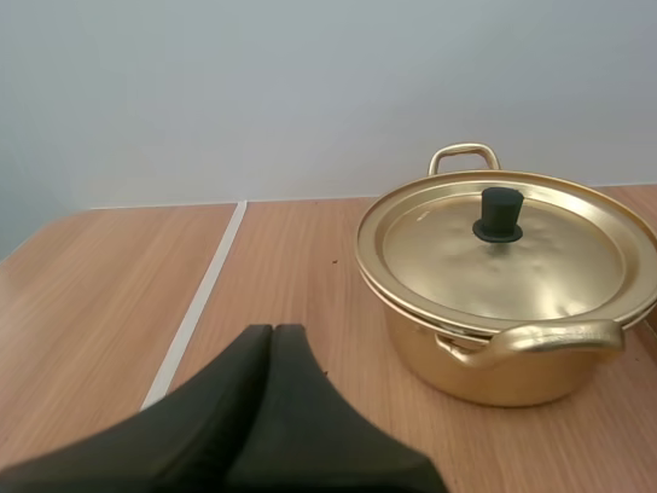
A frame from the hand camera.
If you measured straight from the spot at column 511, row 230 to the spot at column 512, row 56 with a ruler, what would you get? roughly 0.223 m
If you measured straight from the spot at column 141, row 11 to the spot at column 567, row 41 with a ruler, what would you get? roughly 0.377 m
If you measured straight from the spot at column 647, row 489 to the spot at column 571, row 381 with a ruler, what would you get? roughly 0.055 m
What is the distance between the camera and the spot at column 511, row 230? roughly 0.268 m
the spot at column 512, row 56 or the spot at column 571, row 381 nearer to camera the spot at column 571, row 381
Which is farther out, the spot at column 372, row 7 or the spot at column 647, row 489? the spot at column 372, row 7
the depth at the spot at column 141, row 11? roughly 0.411 m
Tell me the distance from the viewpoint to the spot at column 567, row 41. roughly 0.402 m
